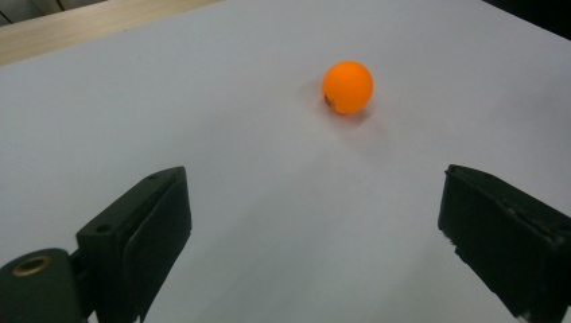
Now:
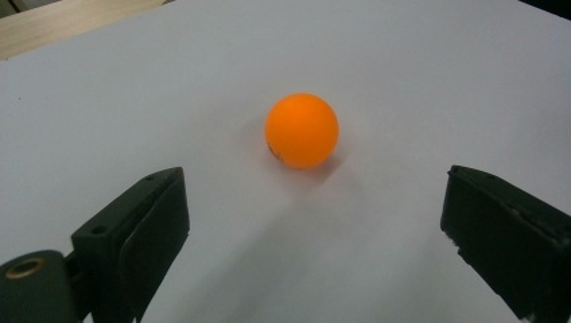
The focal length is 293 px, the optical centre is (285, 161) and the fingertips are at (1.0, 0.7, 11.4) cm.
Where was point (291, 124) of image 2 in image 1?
[343, 79]
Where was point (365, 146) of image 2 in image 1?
[389, 106]
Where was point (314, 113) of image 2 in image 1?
[357, 76]
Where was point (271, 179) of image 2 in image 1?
[322, 121]
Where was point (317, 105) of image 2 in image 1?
[360, 70]
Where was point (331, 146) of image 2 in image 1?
[367, 99]
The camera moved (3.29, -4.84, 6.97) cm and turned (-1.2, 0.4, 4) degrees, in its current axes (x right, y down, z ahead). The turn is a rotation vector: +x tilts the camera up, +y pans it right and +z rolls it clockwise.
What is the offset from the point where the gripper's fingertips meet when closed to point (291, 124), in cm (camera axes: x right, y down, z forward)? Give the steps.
Match in image 1: (343, 79)
Lens distortion: small
Corrected for the turn = (343, 79) rotated by (1.2, -0.4, -4) degrees = (335, 69)
Shift in y = 69 - 124 = -55 px
Pixels from centre = 69 - 161 = -92 px
Depth = (focal length * move down - pixels from centre * move ahead) / shift = (293 * (-4.84) - (-92) * 6.97) / (-55) = (-1418.12 - (-641.24)) / (-55) = -776.88 / (-55) = 14.1 cm
Right of the camera = (x - centre x) * depth / focal length = (291 - 285) * 14.1 / 293 = 0.3 cm
Down from the camera = (y - centre y) * depth / focal length = (124 - 161) * 14.1 / 293 = -1.8 cm
Offset = (right, down, depth) - fingertips = (0.3, -1.8, 14.1) - (1.0, 0.7, 11.4) = (-0.7, -2.5, 2.7) cm
Between the fingers? no
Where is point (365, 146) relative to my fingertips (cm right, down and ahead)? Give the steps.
Match in image 1: (389, 106)
Lens distortion: small
Corrected for the turn = (389, 106) rotated by (1.2, -0.4, -4) degrees = (383, 93)
Shift in y = 93 - 146 = -53 px
Pixels from centre = 93 - 161 = -68 px
Depth = (focal length * move down - pixels from centre * move ahead) / shift = (293 * (-4.84) - (-68) * 6.97) / (-53) = (-1418.12 - (-473.96)) / (-53) = -944.16 / (-53) = 17.8 cm
Right of the camera = (x - centre x) * depth / focal length = (365 - 285) * 17.8 / 293 = 4.9 cm
Down from the camera = (y - centre y) * depth / focal length = (146 - 161) * 17.8 / 293 = -0.9 cm
Offset = (right, down, depth) - fingertips = (4.9, -0.9, 17.8) - (1.0, 0.7, 11.4) = (3.9, -1.6, 6.4) cm
Between the fingers? no
